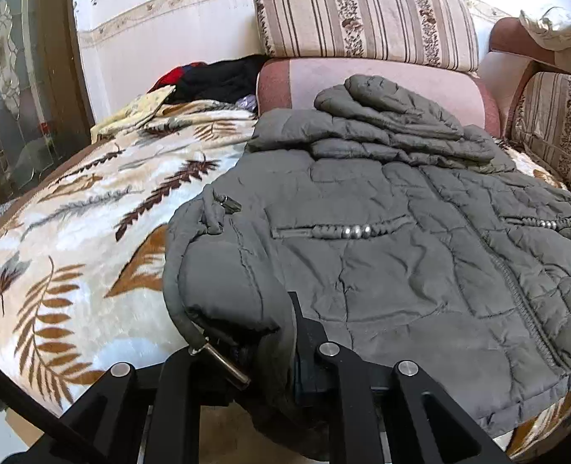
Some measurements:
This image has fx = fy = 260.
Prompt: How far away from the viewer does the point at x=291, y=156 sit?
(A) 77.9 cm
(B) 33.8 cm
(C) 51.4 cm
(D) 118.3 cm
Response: B

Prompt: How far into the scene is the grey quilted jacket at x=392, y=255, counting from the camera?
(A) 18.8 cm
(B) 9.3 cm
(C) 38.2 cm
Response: A

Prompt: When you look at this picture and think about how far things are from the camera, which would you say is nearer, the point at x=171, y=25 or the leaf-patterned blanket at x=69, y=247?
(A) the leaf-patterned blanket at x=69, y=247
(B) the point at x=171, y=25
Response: A

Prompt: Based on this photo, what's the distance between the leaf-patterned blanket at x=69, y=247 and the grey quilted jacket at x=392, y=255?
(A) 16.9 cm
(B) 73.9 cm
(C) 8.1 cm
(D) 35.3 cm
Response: D

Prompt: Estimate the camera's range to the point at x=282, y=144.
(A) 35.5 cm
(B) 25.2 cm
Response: A

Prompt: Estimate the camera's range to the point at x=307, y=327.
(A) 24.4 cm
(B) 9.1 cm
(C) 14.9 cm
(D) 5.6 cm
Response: B

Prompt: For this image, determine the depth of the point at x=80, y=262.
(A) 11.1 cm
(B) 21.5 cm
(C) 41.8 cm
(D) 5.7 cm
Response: B

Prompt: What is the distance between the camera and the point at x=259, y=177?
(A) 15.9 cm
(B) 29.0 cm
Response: B

